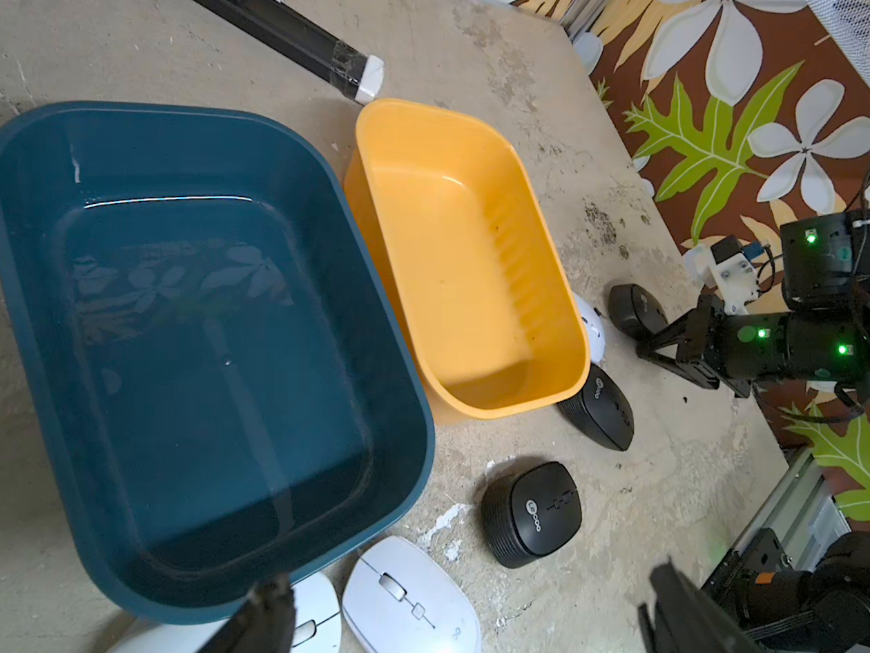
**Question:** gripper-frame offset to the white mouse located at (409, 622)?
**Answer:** 4.2 centimeters left, 16.7 centimeters down, 10.5 centimeters forward

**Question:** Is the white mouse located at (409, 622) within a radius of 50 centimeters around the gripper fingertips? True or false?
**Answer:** true

